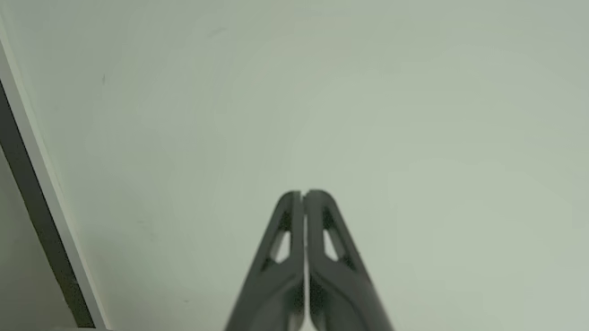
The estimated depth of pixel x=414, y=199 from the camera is 76cm.
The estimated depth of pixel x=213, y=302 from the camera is 92cm.
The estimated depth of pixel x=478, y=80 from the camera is 64cm.
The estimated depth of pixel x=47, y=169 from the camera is 74cm.
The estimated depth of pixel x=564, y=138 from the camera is 69cm.
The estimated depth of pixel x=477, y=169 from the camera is 72cm.
